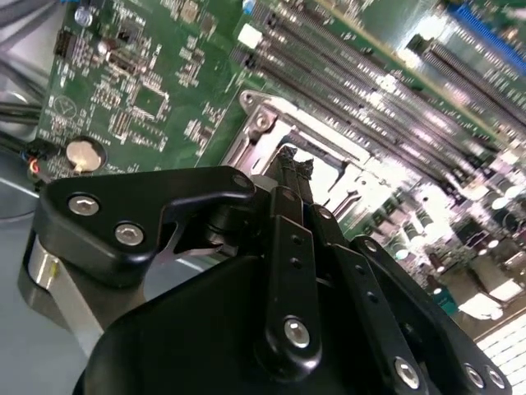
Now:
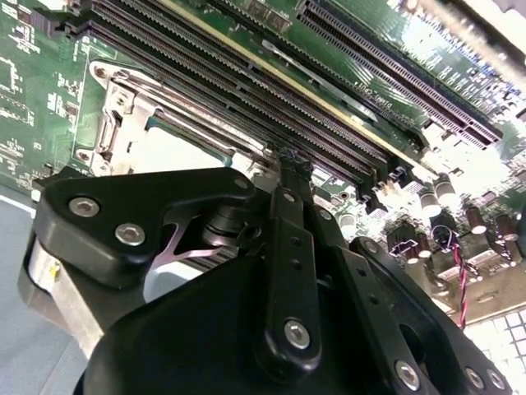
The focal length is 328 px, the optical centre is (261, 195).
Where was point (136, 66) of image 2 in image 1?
[278, 94]
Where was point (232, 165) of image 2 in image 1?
[344, 175]
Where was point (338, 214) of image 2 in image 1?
[418, 216]
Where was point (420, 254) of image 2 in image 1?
[489, 244]
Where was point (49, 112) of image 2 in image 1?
[183, 137]
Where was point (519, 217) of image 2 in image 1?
out of view
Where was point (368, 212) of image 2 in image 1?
[459, 204]
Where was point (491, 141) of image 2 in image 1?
out of view
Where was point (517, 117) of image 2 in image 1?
out of view
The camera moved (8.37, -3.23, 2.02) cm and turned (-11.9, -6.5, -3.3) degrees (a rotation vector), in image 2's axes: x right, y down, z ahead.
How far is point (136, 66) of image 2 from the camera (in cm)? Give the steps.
In image 1: (278, 94)
Lens distortion: small
Without the rotation = (278, 94) rotated by (11.9, 6.5, 3.3) degrees = (328, 13)
Parallax in x = 328 - 136 = 192 px
Pixels from centre = 328 - 261 = 67 px
Depth = (focal length * move right - pixels from centre * move ahead) / parallax = (328 * 8.37 - 67 * 2.02) / 192 = (2745.36 - 135.34) / 192 = 2610.02 / 192 = 13.6 cm
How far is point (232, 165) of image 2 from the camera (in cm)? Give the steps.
In image 1: (344, 175)
Lens distortion: small
Without the rotation = (344, 175) rotated by (11.9, 6.5, 3.3) degrees = (392, 109)
Parallax in x = 392 - 232 = 160 px
Pixels from centre = 392 - 261 = 131 px
Depth = (focal length * move right - pixels from centre * move ahead) / parallax = (328 * 8.37 - 131 * 2.02) / 160 = (2745.36 - 264.62) / 160 = 2480.74 / 160 = 15.5 cm
